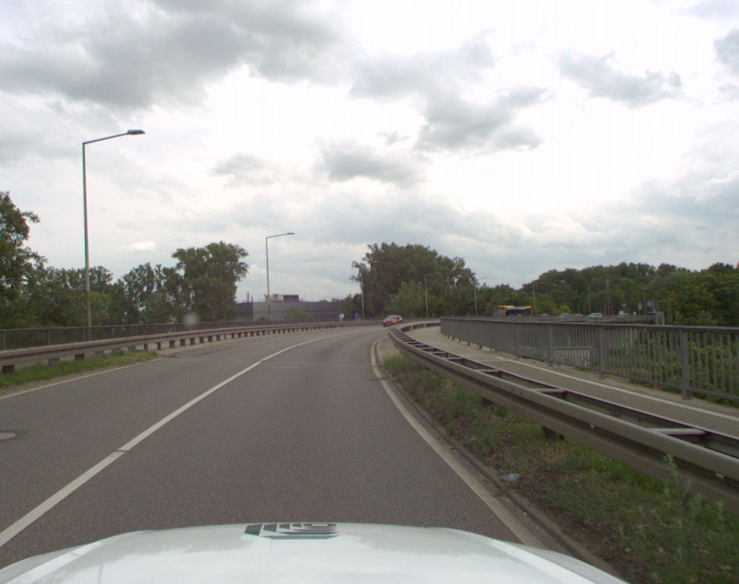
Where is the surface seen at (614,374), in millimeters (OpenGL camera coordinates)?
(4090, -1436, -10449)

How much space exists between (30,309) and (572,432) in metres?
22.5

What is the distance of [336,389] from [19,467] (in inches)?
266

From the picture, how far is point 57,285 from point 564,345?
1866 centimetres

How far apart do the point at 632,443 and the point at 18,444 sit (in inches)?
247

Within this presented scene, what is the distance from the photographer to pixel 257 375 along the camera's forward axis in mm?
13734

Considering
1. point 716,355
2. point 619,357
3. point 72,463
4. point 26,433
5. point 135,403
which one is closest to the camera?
point 72,463

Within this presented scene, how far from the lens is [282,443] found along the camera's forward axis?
267 inches

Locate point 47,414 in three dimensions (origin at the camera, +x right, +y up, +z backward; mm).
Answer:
(-4998, -1872, -7957)

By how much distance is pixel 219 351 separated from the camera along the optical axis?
2178 cm

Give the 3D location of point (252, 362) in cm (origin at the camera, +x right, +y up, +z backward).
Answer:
(-379, -220, -1730)

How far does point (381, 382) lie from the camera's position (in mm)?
12489

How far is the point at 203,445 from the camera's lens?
21.1 feet

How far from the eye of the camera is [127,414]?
8.13 m

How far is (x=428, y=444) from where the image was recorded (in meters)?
6.75

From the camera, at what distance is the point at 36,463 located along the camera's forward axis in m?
5.33

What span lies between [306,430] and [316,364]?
921 centimetres

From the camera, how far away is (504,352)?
18.6m

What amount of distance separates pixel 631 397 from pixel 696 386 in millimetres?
831

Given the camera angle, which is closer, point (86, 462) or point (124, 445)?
point (86, 462)

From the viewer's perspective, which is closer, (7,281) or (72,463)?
(72,463)

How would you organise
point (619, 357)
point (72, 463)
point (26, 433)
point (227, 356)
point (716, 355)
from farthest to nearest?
point (227, 356) → point (619, 357) → point (716, 355) → point (26, 433) → point (72, 463)

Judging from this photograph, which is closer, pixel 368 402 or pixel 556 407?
pixel 556 407
